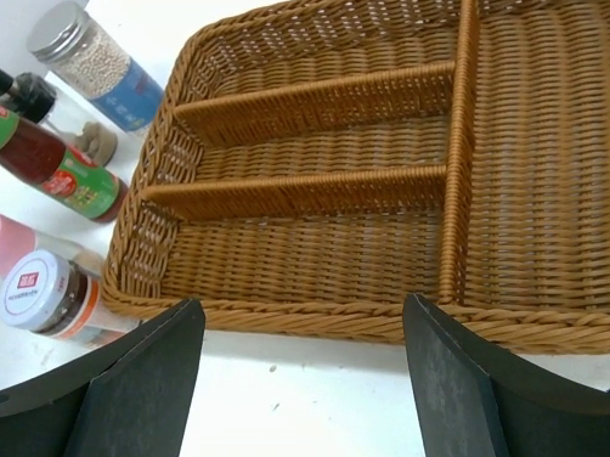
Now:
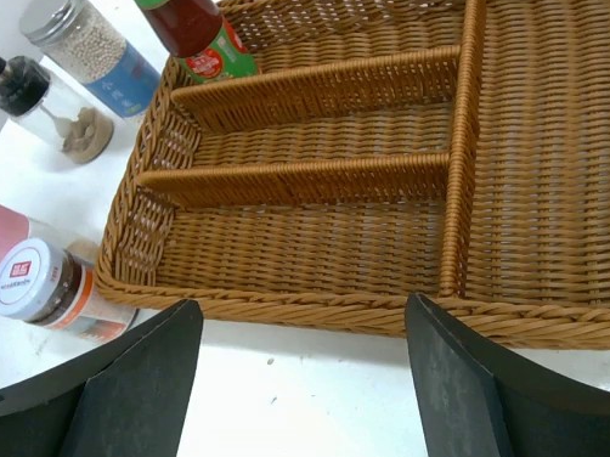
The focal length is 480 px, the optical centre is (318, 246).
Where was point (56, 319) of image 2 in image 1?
[62, 328]
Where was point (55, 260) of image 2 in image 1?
[62, 271]
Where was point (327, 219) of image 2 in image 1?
[328, 230]
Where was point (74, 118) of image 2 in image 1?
[79, 132]
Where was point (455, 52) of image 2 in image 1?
[450, 67]
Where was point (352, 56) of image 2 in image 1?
[351, 71]
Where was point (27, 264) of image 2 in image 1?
[34, 275]
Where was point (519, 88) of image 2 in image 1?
[513, 101]
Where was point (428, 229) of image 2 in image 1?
[427, 238]
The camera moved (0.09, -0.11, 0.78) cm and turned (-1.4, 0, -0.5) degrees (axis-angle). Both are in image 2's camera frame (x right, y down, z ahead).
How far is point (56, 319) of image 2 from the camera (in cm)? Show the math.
In image 1: (62, 328)
Lens distortion: small
With the camera's turn undone = (62, 328) rotated by (1.4, 0, 0.5) degrees = (62, 314)
Parallax in x = 62 - 56 = 6 px, too small to triangulate
Depth ≈ 35.4 cm
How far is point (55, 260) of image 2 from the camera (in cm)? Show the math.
In image 1: (62, 271)
Lens distortion: small
With the camera's turn undone = (62, 271) rotated by (1.4, 0, 0.5) degrees = (62, 257)
Parallax in x = 62 - 55 = 7 px, too small to triangulate
Depth ≈ 34.5 cm
